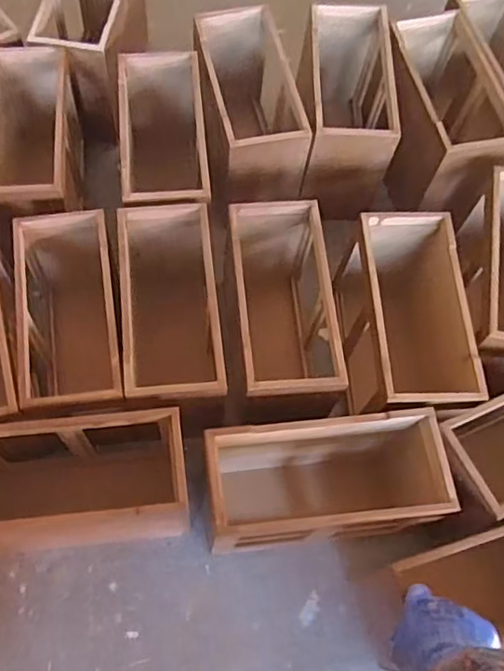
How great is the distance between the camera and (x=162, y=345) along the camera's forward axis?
913 millimetres

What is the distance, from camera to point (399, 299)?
3.014ft

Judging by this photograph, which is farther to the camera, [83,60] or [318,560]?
[83,60]

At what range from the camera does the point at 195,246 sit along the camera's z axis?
2.957 feet

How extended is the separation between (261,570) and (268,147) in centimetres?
62.8

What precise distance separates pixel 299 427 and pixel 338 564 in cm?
24.3

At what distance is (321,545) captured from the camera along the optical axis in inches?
33.33

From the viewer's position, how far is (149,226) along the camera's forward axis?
881mm

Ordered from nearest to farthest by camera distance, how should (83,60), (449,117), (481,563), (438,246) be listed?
(481,563) → (438,246) → (83,60) → (449,117)

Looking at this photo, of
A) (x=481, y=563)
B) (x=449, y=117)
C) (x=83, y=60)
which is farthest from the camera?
(x=449, y=117)

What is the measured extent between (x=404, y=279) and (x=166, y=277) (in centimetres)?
35.5

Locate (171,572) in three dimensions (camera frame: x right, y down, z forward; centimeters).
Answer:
(-11.6, 34.2, 82.7)

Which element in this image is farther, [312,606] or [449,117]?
[449,117]

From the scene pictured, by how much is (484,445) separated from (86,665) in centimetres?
67.3

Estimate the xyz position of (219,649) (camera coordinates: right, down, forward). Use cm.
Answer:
(-4.4, 43.4, 78.8)

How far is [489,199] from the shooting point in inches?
35.72

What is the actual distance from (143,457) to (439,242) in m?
0.538

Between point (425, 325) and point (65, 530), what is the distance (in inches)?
23.20

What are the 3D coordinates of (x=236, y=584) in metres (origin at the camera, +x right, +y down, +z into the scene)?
(-0.022, 0.353, 0.817)

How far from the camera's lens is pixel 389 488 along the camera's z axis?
0.852 meters

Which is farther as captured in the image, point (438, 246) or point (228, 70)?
point (228, 70)

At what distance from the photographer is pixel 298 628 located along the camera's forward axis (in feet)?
2.637

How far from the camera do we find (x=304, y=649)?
0.795 meters
